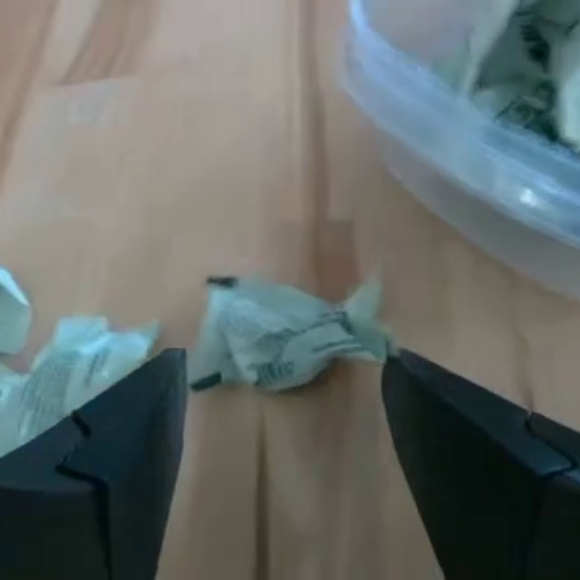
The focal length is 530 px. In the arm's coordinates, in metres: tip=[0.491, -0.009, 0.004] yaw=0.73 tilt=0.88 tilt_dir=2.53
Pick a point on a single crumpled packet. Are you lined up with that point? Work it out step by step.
Single crumpled packet: at (282, 335)
Going straight down, the gripper lands at: (301, 386)
Gap right in the image ≈ -0.003 m
Gap up in the image ≈ 0.009 m
Image right, in the arm's axes = (cos(yaw), sin(yaw)) = (cos(0.73), sin(0.73)) = (0.745, 0.667)
Image up, in the arm's axes = (-sin(yaw), cos(yaw)) = (-0.667, 0.745)
Move = gap right × image right + gap up × image up = -0.003 × (0.745, 0.667) + 0.009 × (-0.667, 0.745) = (-0.008, 0.005) m
New position = tip + move = (0.491, -0.009) + (-0.008, 0.005) = (0.483, -0.004) m
Distance to move = √((-0.008)² + 0.005²) = 0.009 m
Lined up (within 0.02 m)? 0.009 < 0.02, so yes
